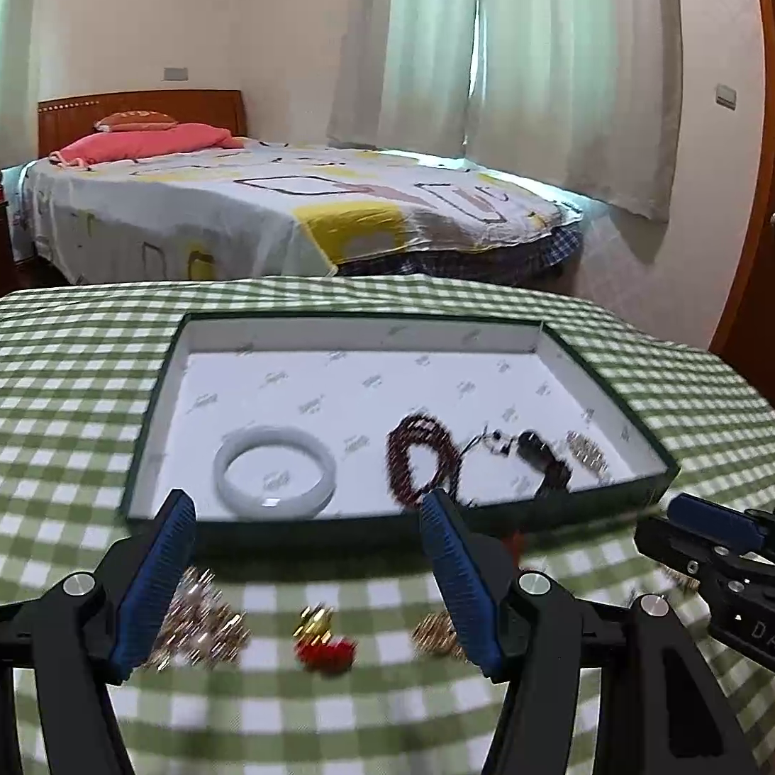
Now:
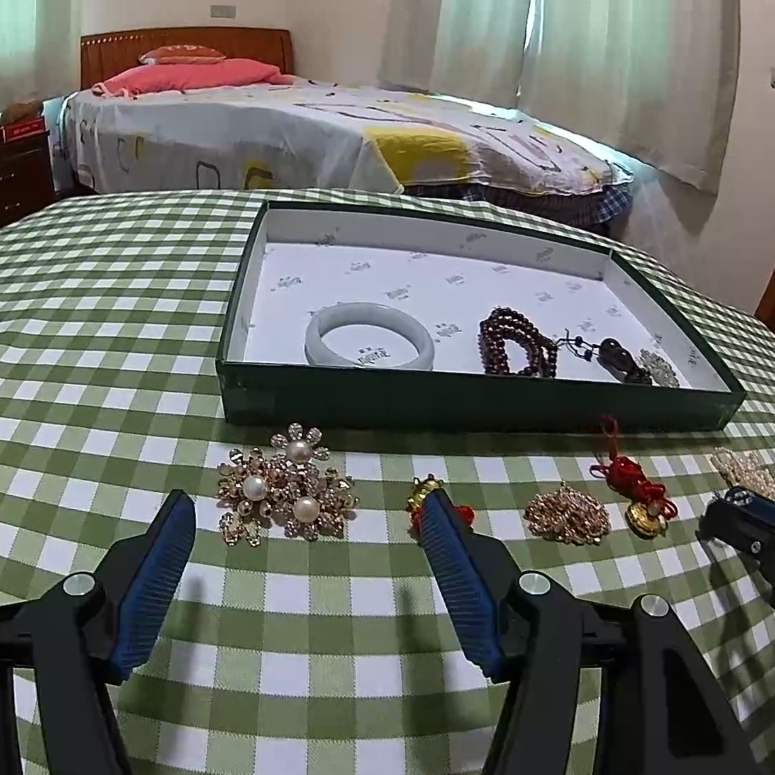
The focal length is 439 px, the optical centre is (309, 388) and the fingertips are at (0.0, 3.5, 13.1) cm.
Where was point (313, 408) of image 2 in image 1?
[215, 543]
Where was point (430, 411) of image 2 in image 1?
[325, 540]
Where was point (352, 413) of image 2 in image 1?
[253, 545]
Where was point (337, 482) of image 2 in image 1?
[230, 617]
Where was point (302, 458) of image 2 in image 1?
[196, 600]
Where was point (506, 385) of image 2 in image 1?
[395, 518]
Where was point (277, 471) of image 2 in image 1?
[177, 609]
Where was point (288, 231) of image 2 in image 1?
[209, 342]
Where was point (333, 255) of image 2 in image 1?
[251, 365]
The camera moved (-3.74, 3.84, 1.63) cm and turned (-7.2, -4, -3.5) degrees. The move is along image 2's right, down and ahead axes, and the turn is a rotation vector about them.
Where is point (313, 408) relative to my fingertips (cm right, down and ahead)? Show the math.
Same point in image 1: (215, 543)
Lens distortion: too large to triangulate
Depth by eye ≈ 18.3 cm
Right of the camera = (x − centre x) × depth ÷ focal length = (313 − 309) × 18.3 ÷ 439 = 0.2 cm
Down from the camera = (y − centre y) × depth ÷ focal length = (408 − 388) × 18.3 ÷ 439 = 0.8 cm
Offset = (right, down, depth) − fingertips = (0.2, 0.8, 18.3) − (0.0, 3.5, 13.1) = (0.2, -2.7, 5.2) cm
If I closed now, would that point be between the fingertips? no
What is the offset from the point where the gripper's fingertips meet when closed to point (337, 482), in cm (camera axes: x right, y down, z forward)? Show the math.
Same point in image 1: (230, 617)
Lens distortion: too large to triangulate
Depth by eye ≈ 16.2 cm
Right of the camera = (x − centre x) × depth ÷ focal length = (337 − 309) × 16.2 ÷ 439 = 1.0 cm
Down from the camera = (y − centre y) × depth ÷ focal length = (482 − 388) × 16.2 ÷ 439 = 3.5 cm
Offset = (right, down, depth) − fingertips = (1.0, 3.5, 16.2) − (0.0, 3.5, 13.1) = (1.0, 0.0, 3.1) cm
If I closed now, would that point be between the fingertips? no
